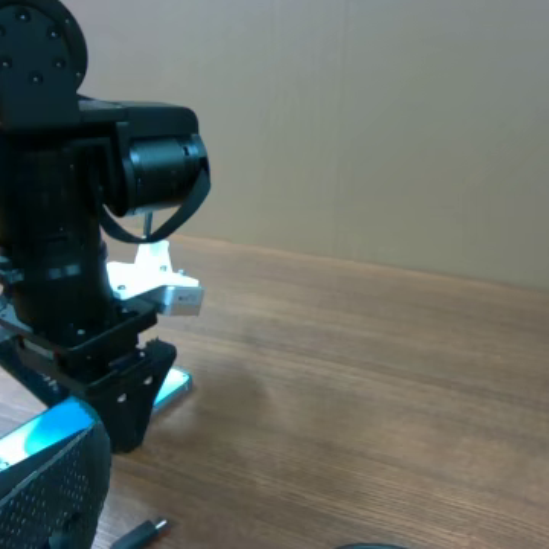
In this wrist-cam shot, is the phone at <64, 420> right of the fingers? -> no
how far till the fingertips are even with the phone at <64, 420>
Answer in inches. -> 8.0
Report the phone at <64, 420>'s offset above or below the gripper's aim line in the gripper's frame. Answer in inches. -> down: 6.7
